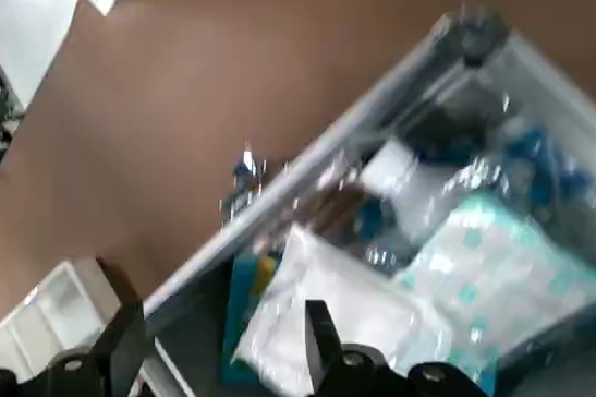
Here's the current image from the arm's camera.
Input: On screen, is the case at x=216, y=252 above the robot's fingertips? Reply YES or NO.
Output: YES.
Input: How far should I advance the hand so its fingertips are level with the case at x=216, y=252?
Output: The case at x=216, y=252: 5.8 cm.
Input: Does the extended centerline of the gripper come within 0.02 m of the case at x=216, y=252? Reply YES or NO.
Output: YES
